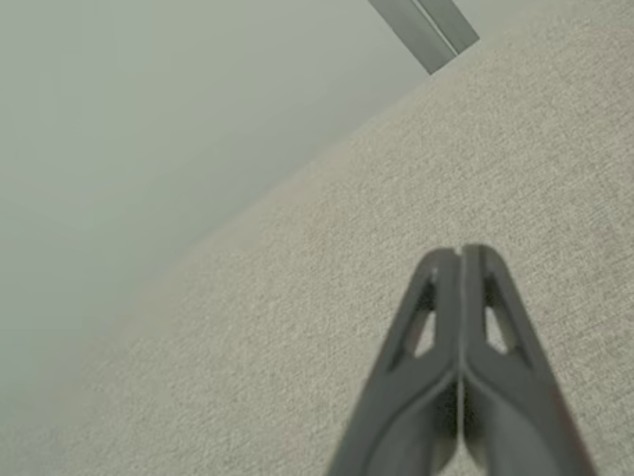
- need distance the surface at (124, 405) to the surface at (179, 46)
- ~40.6cm.
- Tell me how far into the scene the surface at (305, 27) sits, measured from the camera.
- ~69.2cm.
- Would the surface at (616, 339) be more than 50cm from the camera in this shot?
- Nope.
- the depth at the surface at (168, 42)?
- ~71.2cm.
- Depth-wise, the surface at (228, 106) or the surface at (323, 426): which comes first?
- The surface at (323, 426).
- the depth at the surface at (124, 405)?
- ~43.2cm.
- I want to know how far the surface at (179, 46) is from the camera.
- ~71.3cm.
